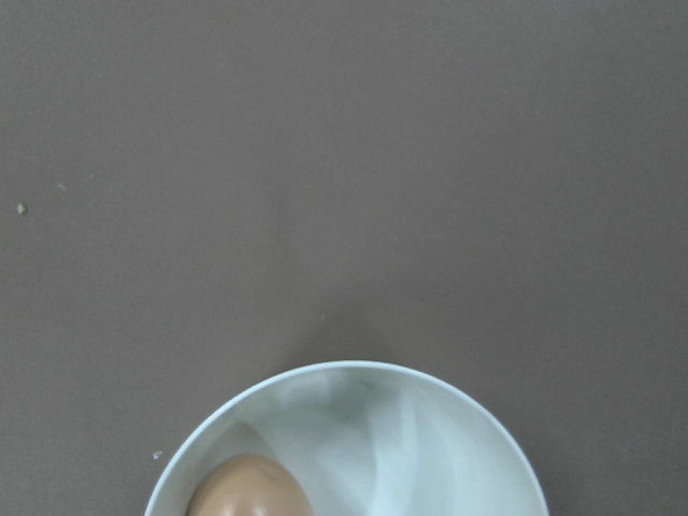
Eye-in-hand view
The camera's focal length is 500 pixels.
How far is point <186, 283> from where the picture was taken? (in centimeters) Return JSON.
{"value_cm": 18.7}
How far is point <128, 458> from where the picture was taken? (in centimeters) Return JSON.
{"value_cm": 18.5}
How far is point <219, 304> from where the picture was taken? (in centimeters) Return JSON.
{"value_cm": 18.7}
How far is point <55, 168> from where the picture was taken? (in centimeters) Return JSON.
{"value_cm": 18.3}
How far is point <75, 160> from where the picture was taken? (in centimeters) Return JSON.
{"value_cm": 18.4}
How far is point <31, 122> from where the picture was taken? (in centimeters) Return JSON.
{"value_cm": 18.3}
